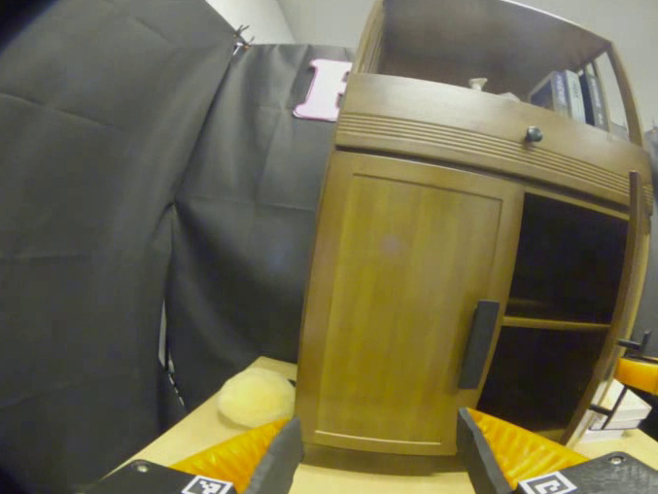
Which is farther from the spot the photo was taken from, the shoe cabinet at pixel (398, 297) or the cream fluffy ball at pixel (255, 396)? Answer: the cream fluffy ball
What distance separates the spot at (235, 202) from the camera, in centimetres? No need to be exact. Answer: 103 centimetres
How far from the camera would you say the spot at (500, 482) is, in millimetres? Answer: 63 millimetres
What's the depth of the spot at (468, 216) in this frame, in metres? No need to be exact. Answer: 0.40 metres
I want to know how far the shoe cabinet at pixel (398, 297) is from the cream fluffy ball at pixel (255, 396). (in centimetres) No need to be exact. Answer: 43 centimetres
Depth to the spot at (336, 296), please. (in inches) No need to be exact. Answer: 17 inches
